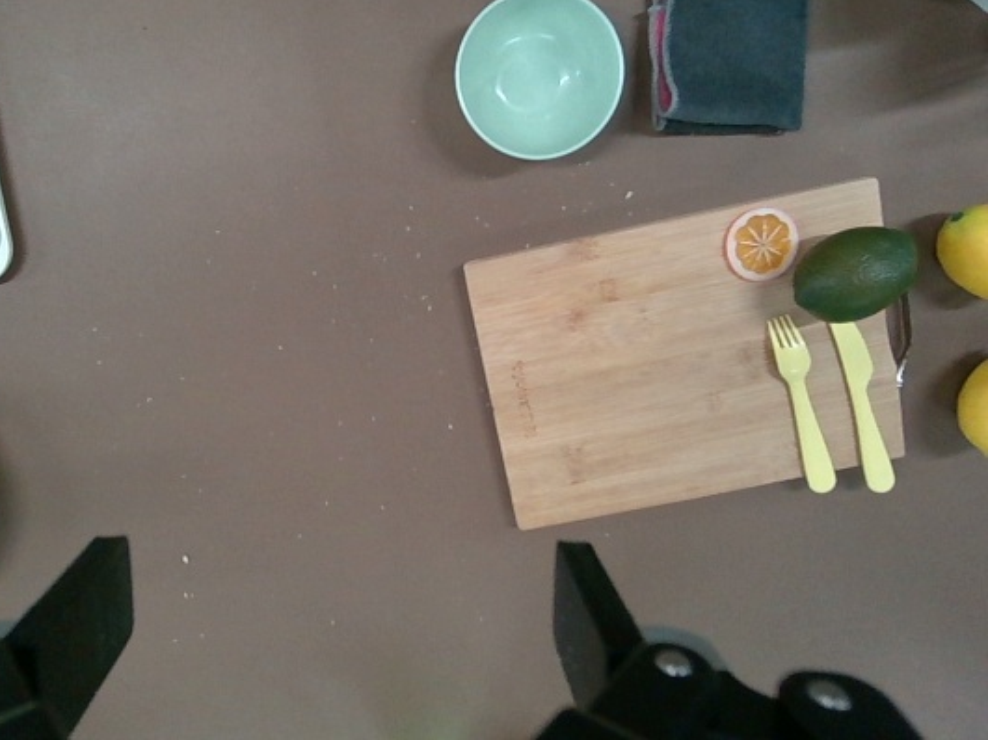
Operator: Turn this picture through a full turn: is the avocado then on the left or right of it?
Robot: right
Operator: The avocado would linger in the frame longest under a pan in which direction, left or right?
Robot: right
